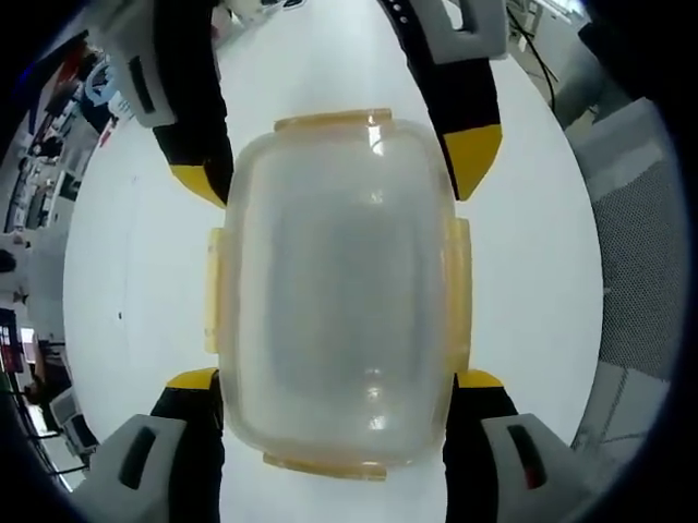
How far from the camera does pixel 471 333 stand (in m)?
0.140

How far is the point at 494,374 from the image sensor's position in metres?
0.132

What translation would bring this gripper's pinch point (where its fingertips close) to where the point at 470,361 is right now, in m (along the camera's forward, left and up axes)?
(0.013, -0.094, -0.019)

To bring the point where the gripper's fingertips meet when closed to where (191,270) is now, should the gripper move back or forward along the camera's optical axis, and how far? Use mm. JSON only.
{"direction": "forward", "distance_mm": 61}

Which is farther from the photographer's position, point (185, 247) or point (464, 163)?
point (185, 247)

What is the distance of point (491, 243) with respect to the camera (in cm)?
14.6

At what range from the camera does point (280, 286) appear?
108mm

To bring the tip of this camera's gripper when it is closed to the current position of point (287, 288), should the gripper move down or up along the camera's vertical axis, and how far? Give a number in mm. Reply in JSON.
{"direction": "up", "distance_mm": 39}

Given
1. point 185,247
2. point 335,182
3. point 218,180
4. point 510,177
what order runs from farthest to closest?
point 185,247, point 510,177, point 335,182, point 218,180

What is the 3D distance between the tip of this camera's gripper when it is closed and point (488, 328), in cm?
10.8

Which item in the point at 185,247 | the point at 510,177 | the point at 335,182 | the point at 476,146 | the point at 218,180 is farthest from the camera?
the point at 185,247

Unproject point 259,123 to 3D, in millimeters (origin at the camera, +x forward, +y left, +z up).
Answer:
(197, 88, 147)

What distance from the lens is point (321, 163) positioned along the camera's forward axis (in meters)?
0.114

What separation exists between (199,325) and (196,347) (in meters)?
0.022

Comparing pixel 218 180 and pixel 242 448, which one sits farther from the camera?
pixel 242 448

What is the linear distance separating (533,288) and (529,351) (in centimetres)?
5.0

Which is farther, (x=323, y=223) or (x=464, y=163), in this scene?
(x=323, y=223)

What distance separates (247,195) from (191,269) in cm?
12.5

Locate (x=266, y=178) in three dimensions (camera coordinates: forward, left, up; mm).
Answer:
(115, 42, 47)

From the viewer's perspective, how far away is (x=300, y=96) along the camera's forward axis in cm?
19.4

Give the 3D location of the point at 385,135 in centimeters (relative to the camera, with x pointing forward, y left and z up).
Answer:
(11.1, -2.3, 7.1)

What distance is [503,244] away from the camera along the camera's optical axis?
0.473ft

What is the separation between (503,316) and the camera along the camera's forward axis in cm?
13.7

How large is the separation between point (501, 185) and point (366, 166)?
4.91 inches

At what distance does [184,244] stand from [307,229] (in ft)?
0.530

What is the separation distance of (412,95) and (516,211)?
0.146 meters

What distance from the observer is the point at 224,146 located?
80 millimetres
